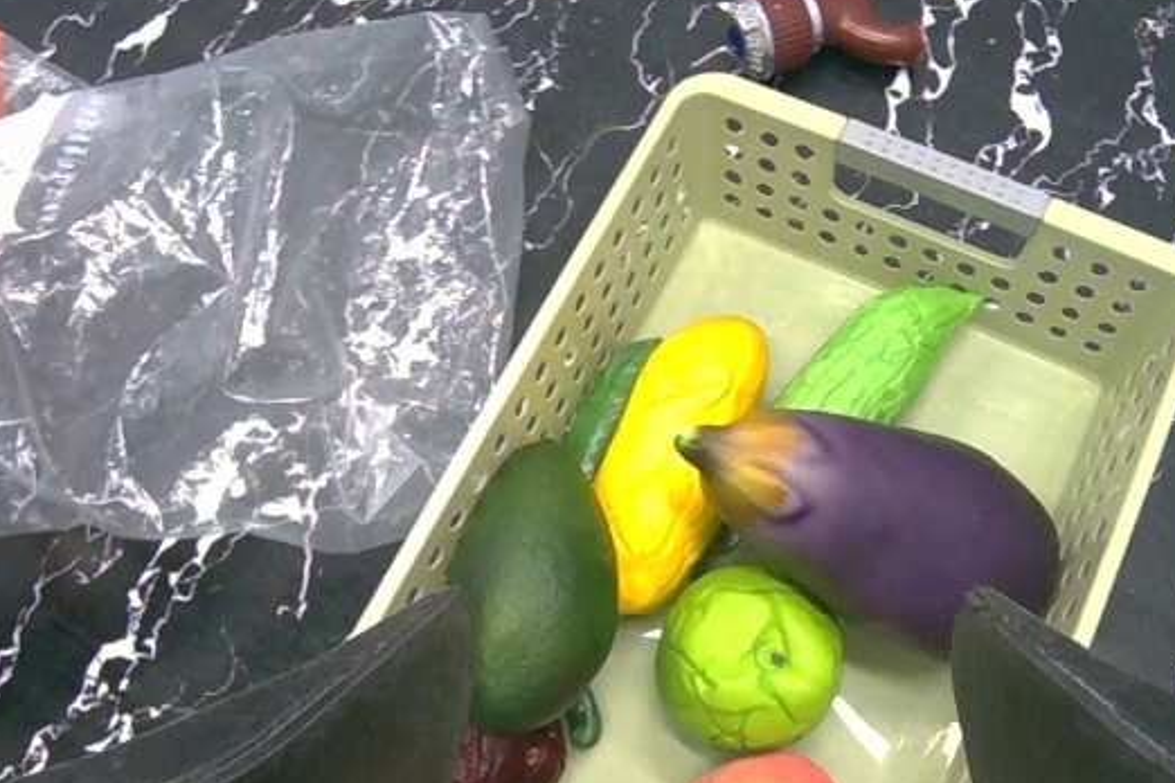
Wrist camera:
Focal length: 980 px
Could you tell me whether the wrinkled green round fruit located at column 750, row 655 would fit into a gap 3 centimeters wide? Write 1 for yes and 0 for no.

0

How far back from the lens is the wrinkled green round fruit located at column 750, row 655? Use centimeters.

31.8 centimeters

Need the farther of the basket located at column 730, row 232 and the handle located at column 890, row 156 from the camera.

the basket

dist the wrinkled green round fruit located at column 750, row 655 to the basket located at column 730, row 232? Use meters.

0.203 meters

